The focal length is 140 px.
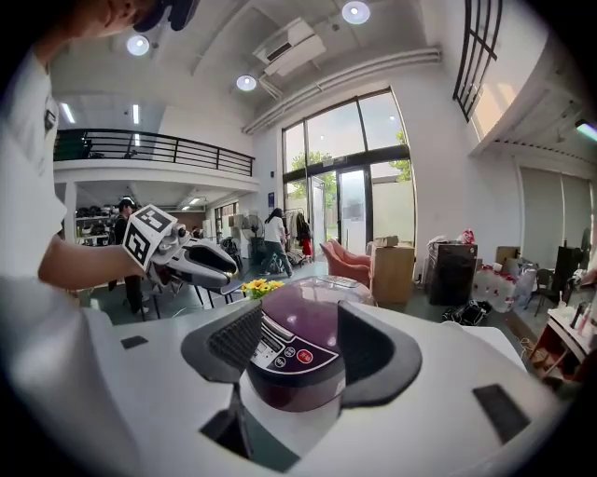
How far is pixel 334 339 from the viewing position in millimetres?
184

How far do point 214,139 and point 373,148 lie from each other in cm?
463.0

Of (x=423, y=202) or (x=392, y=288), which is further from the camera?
(x=423, y=202)

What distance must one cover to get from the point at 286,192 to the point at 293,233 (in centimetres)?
154.2

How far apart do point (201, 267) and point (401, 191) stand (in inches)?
135.58

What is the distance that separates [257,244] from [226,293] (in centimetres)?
267.3

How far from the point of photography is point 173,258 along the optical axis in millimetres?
187

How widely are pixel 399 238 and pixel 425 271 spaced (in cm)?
89.5

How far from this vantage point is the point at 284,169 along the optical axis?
14.334 ft

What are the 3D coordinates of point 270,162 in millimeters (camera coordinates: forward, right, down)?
(4336, -957, -2342)

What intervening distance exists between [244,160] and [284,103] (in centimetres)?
231.6

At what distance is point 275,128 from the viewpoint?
4085 millimetres

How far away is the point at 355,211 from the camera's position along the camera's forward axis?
320.3 centimetres

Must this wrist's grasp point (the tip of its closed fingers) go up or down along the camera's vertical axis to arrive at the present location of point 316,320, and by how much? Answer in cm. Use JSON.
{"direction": "down", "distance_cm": 9.9}

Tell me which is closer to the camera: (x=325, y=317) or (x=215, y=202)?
(x=325, y=317)

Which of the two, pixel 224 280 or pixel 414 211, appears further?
pixel 414 211

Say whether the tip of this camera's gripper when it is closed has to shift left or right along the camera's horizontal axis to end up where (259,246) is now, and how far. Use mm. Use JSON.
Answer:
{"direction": "left", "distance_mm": 1101}

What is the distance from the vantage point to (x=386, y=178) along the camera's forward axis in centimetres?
271.9

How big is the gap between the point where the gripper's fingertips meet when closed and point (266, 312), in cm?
20.0

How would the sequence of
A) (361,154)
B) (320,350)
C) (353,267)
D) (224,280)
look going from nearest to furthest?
(320,350)
(224,280)
(353,267)
(361,154)

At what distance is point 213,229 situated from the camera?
609.1 centimetres

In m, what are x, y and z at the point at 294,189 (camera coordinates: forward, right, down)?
(4.287, -0.148, -1.366)

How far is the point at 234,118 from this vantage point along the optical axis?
4.024 m

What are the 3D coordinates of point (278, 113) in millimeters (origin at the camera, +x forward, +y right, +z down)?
(3604, -643, -3759)

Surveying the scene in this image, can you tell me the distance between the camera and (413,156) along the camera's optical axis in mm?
2113

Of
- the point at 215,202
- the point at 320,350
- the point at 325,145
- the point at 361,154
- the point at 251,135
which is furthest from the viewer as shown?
the point at 215,202

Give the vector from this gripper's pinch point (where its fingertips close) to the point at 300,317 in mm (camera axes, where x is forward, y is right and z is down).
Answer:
(127, 10, 99)
